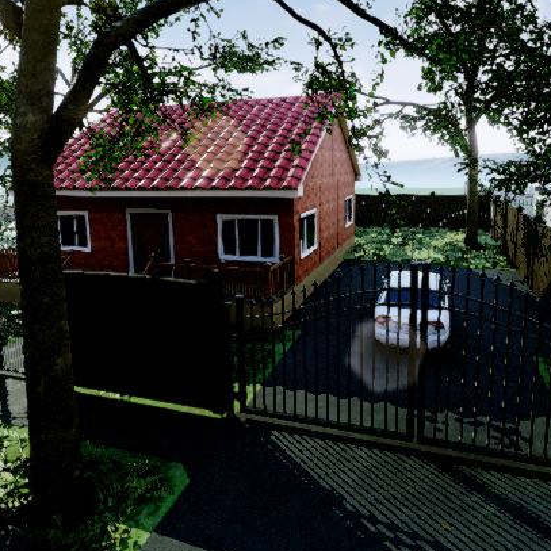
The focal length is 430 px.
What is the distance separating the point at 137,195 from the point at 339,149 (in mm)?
8573

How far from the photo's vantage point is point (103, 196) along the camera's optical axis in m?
14.7

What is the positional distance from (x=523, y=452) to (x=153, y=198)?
1183 cm

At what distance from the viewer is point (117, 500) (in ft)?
20.8

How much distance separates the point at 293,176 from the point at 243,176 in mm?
1556

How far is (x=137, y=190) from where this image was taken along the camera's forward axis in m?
13.5

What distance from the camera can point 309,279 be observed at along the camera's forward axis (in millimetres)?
14485

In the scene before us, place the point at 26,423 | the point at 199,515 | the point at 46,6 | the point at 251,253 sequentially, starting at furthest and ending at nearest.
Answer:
the point at 251,253 → the point at 26,423 → the point at 199,515 → the point at 46,6

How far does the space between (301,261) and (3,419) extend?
8.28 metres

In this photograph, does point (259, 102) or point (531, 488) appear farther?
point (259, 102)

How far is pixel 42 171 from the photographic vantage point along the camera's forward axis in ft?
17.0

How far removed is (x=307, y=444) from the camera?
7250 mm

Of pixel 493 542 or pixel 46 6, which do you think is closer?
pixel 46 6

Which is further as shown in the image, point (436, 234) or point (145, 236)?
point (436, 234)

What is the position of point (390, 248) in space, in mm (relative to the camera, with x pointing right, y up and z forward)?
(5685, 1423, 21045)

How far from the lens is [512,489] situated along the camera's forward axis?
20.2ft

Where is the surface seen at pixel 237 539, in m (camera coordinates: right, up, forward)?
(-0.44, -3.15, 5.61)

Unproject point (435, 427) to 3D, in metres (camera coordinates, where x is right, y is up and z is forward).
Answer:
(2.47, -2.29, 6.85)

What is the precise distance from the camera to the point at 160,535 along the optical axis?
5.73 meters

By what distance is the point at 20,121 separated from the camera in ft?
16.4

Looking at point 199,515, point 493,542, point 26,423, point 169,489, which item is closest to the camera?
point 493,542

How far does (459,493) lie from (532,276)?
10726mm

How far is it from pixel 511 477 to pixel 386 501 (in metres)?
1.91
